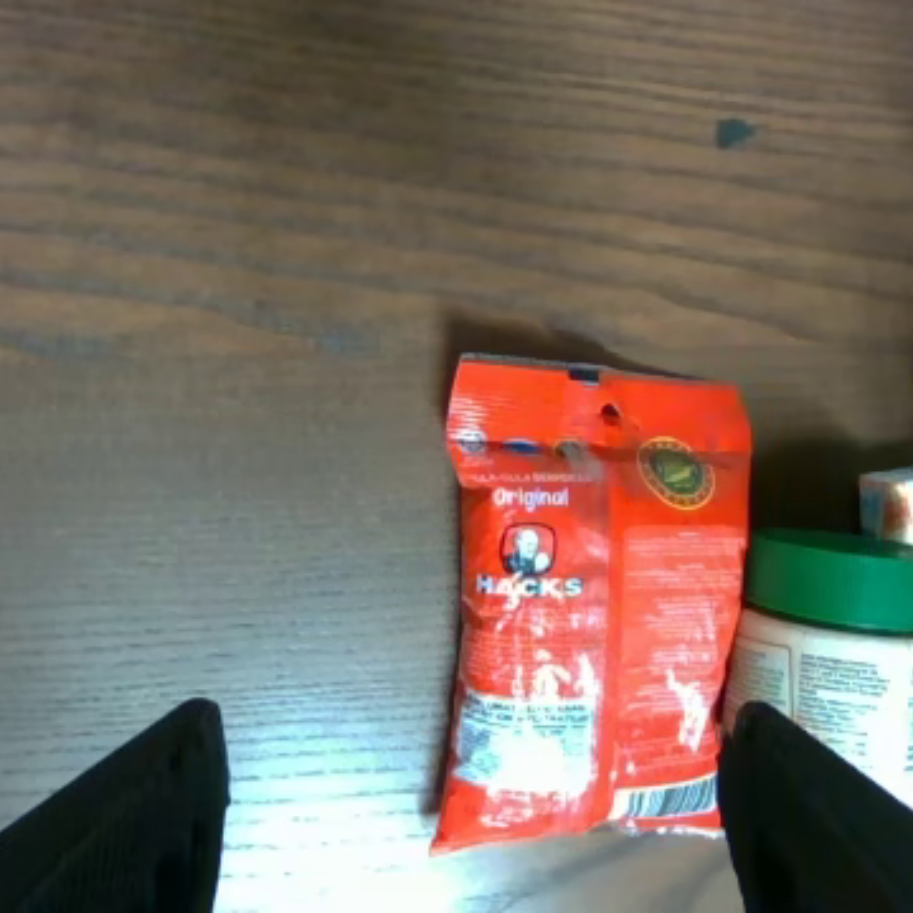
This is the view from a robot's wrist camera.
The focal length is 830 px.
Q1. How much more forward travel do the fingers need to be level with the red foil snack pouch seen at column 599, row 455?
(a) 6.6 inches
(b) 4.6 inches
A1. a

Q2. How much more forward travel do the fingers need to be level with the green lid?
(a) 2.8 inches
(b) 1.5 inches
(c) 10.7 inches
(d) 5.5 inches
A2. d

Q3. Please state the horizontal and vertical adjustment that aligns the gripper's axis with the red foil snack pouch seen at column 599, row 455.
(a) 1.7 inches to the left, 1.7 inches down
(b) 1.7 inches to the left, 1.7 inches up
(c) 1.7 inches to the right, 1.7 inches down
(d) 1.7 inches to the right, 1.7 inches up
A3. c

